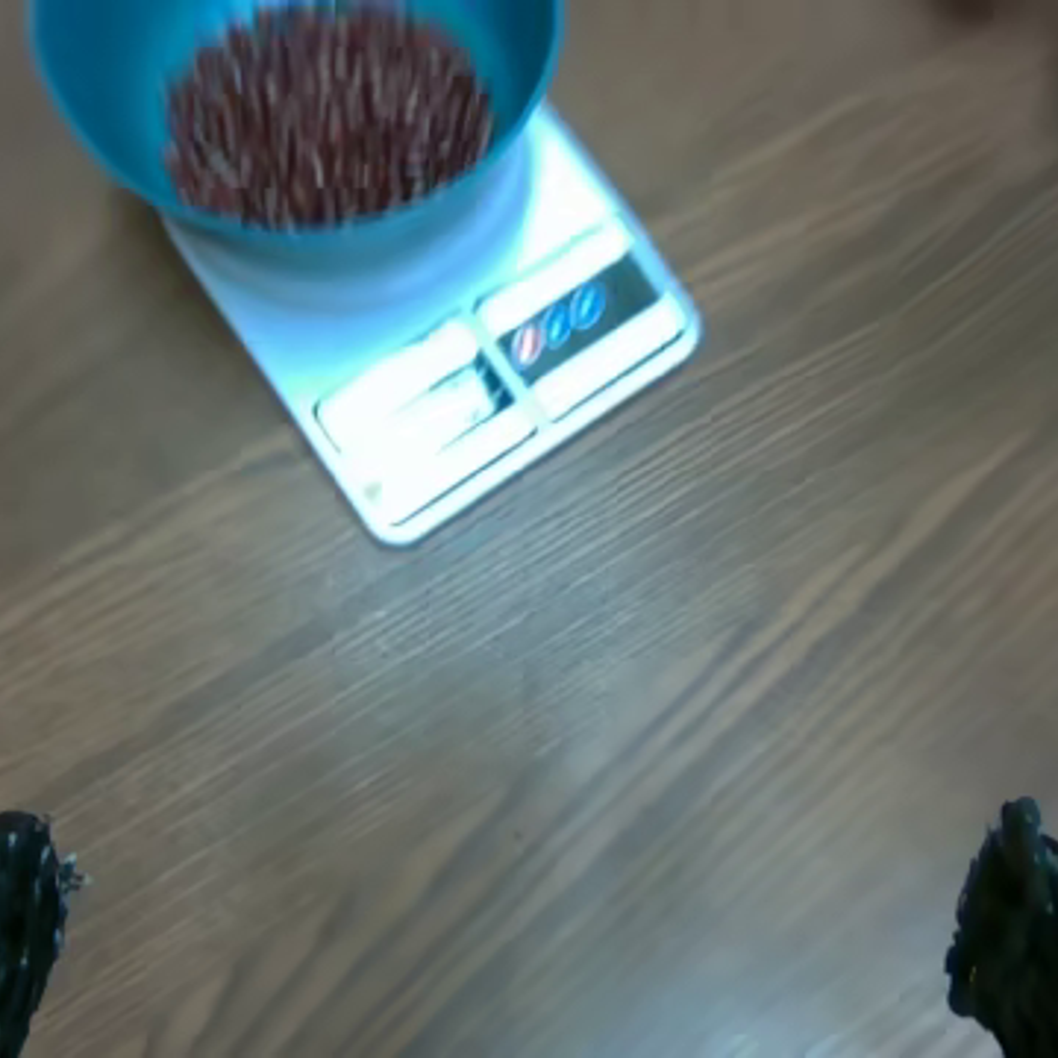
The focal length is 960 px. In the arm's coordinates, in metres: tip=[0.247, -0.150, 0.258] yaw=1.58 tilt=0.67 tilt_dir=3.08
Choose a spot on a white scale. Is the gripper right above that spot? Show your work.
White scale: pixel (448, 357)
Going straight down, the gripper lands at: (480, 770)
Gap right in the picture ≈ -0.016 m
Gap up in the picture ≈ 0.154 m
Picture right, in the arm's axes = (cos(yaw), sin(yaw)) = (cos(1.58), sin(1.58)) = (-0.009, 1.000)
Picture up, in the arm's axes = (-sin(yaw), cos(yaw)) = (-1.000, -0.009)
Move = gap right * picture right + gap up * picture up = -0.016 * (-0.009, 1.000) + 0.154 * (-1.000, -0.009) = (-0.154, -0.017) m
New position = tip + move = (0.247, -0.150) + (-0.154, -0.017) = (0.093, -0.167) m
Length of the move = sqrt((-0.154)^2 + (-0.017)^2) = 0.155 m
Lined up (within 0.02 m)? 0.155 >= 0.02, so no
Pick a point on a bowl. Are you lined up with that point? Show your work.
Bowl: pixel (116, 45)
Going straight down, the gripper lands at: (480, 770)
Gap right in the picture ≈ -0.134 m
Gap up in the picture ≈ 0.248 m
Picture right, in the arm's axes = (cos(yaw), sin(yaw)) = (cos(1.58), sin(1.58)) = (-0.009, 1.000)
Picture up, in the arm's axes = (-sin(yaw), cos(yaw)) = (-1.000, -0.009)
Move = gap right * picture right + gap up * picture up = -0.134 * (-0.009, 1.000) + 0.248 * (-1.000, -0.009) = (-0.247, -0.136) m
New position = tip + move = (0.247, -0.150) + (-0.247, -0.136) = (0.000, -0.286) m
Length of the move = sqrt((-0.247)^2 + (-0.136)^2) = 0.282 m
Lined up (within 0.02 m)? 0.282 >= 0.02, so no
